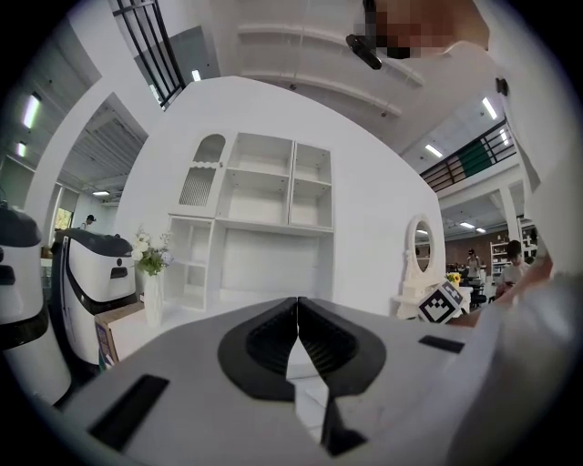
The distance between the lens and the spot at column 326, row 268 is 0.863 metres.
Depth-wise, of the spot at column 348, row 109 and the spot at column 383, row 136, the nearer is the spot at column 348, row 109.
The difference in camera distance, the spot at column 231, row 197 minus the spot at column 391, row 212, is -0.276 metres.
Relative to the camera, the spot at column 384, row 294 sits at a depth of 1.049 metres.
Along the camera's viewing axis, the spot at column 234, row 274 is 0.899 metres out.
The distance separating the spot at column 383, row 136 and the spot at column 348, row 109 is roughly 1.784 metres.
